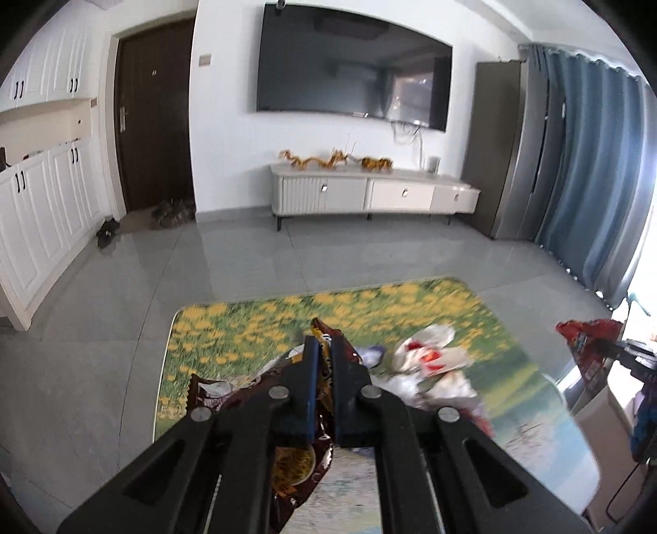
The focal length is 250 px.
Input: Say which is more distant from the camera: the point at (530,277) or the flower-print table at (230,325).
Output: Between the point at (530,277) and the flower-print table at (230,325), the more distant from the lens is the point at (530,277).
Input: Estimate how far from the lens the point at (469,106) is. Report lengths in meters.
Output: Looking through the camera, the point at (469,106) is about 1.71m away.
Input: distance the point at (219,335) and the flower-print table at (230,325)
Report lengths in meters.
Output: Straight-line distance, the point at (219,335) to the flower-print table at (230,325): 0.03m.
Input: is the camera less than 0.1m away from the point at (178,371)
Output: no
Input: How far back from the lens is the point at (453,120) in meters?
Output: The point at (453,120) lies at roughly 1.78m from the camera.
